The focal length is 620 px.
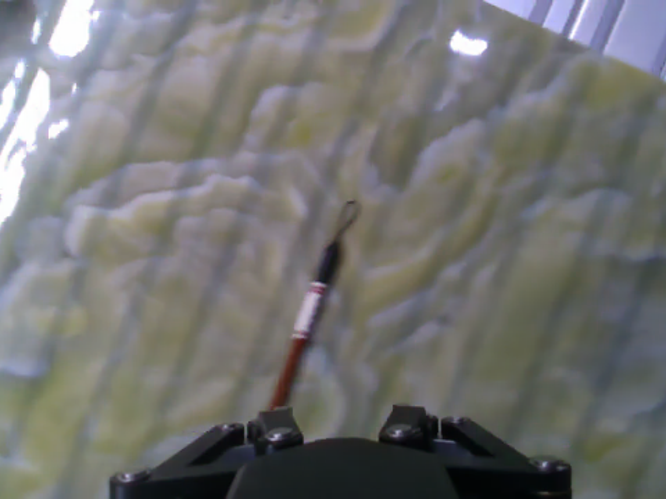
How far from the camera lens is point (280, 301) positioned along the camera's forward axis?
38.6 centimetres

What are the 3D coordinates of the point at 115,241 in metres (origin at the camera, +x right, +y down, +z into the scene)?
(-0.134, -0.005, 0.391)

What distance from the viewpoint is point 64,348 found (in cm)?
39.3

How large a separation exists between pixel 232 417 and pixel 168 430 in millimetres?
40

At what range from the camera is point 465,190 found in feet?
1.25

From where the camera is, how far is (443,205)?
0.38 metres

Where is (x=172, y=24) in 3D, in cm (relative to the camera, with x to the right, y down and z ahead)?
(-9.8, -13.8, 38.8)

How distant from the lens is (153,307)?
1.281 feet

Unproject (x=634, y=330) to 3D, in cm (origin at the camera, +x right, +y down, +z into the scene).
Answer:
(18.3, 4.9, 37.6)

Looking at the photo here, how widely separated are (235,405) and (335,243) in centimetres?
11.7

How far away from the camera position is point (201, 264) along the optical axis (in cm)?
38.9

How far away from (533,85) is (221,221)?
20.8 centimetres

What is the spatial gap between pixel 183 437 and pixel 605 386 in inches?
10.20

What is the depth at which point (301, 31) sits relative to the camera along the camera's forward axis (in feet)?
1.26

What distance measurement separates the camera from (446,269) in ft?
1.25

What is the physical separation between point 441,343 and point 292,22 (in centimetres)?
21.6

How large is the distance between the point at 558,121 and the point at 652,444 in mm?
204

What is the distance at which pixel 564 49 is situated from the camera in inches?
14.79
